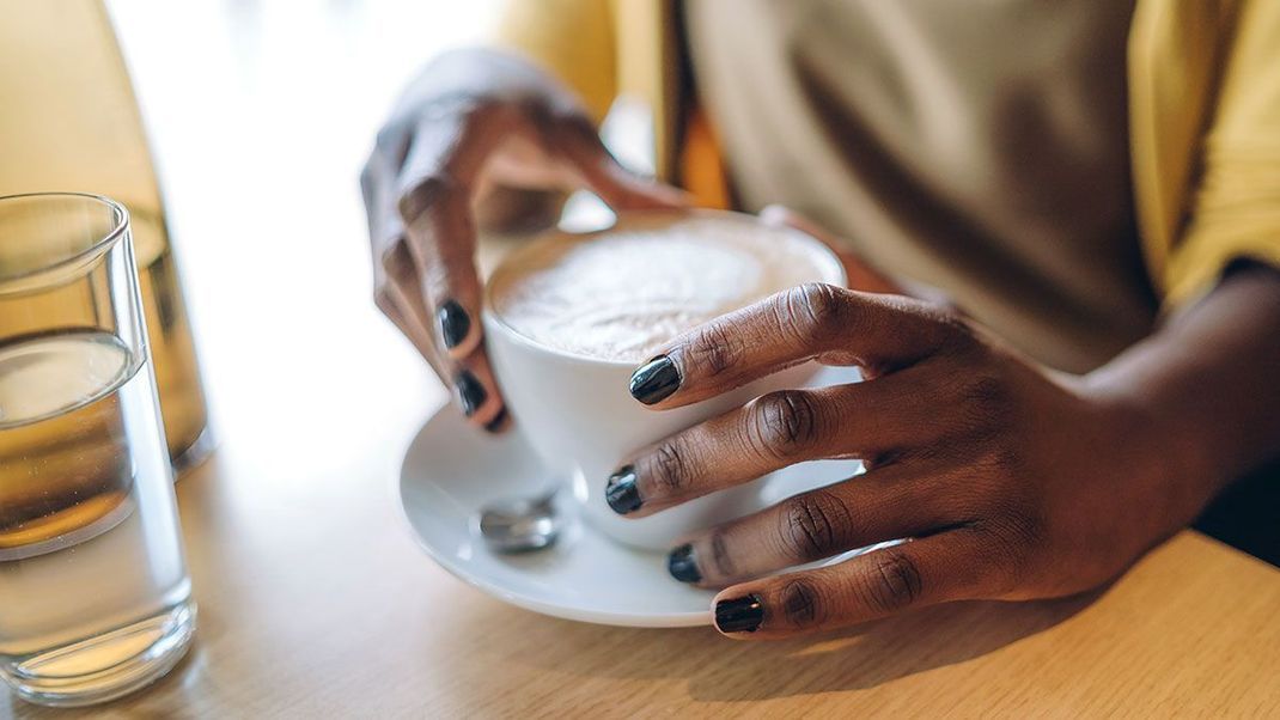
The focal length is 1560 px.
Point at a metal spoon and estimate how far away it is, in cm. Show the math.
Location: (522, 523)
Edge pixels: (480, 531), (560, 517)
Span in the image = √((560 − 480)² + (531 − 517)²) = 81 px
Real span ≈ 2.6 cm
Depth = focal length × real span / span in the image = 1560 × 2.6 / 81 = 50.1 cm
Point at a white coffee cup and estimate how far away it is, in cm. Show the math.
Location: (608, 412)
Edge pixels: (509, 404), (810, 379)
Span in the image = √((810 − 509)² + (404 − 379)²) = 302 px
Real span ≈ 9.2 cm
Depth = focal length × real span / span in the image = 1560 × 9.2 / 302 = 47.5 cm
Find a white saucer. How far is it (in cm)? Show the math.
Location: (580, 550)
Edge pixels: (403, 500), (841, 557)
Span in the image = √((841 − 403)² + (557 − 500)²) = 442 px
Real span ≈ 13.9 cm
Depth = focal length × real span / span in the image = 1560 × 13.9 / 442 = 49.1 cm
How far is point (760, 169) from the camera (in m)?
0.728
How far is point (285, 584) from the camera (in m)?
0.489
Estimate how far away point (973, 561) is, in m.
0.443
